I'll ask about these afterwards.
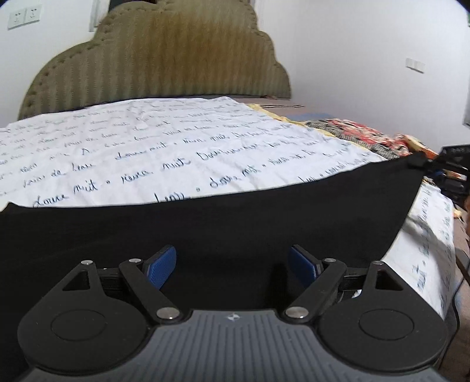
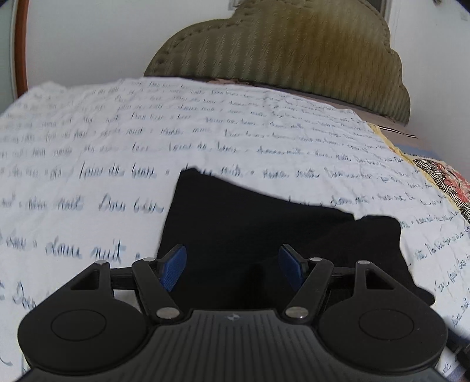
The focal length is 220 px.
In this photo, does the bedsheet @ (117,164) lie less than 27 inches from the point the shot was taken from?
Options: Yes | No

Yes

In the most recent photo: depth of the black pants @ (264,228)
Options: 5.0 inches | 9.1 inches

9.1 inches

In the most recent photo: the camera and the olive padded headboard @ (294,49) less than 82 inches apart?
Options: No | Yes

Yes

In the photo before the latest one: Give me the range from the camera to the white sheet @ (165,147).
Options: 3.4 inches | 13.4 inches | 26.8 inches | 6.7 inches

13.4 inches

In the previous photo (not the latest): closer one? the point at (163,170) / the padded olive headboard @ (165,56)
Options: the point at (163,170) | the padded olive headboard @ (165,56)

the point at (163,170)

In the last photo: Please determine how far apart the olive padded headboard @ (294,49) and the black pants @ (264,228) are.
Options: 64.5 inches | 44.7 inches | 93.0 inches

44.7 inches

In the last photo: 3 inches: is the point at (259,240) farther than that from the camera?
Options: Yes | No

Yes

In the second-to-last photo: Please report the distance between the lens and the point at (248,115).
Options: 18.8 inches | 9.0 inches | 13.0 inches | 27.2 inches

27.2 inches

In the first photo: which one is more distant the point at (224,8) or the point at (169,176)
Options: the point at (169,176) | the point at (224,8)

the point at (224,8)

